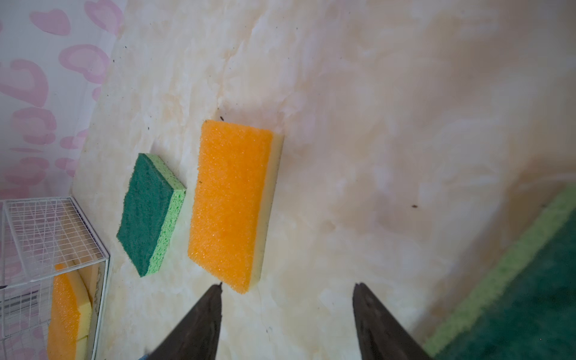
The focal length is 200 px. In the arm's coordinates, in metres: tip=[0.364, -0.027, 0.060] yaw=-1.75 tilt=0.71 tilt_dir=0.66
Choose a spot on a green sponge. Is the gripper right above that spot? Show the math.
Green sponge: at (154, 195)
Spot straight below the gripper: (324, 259)
Gap right in the image ≈ -0.177 m
Gap up in the image ≈ 0.035 m
Image right, in the arm's axes = (cos(yaw), sin(yaw)) = (cos(-1.75), sin(-1.75)) = (-0.178, -0.984)
Image up, in the arm's axes = (-sin(yaw), cos(yaw)) = (0.984, -0.178)
Move = gap right × image right + gap up × image up = -0.177 × (-0.178, -0.984) + 0.035 × (0.984, -0.178) = (0.066, 0.168) m
New position = tip + move = (0.364, -0.027) + (0.066, 0.168) = (0.430, 0.141) m
Length of the move = √(0.066² + 0.168²) = 0.180 m
Lined up (within 0.02 m)? 0.180 ≥ 0.02, so no
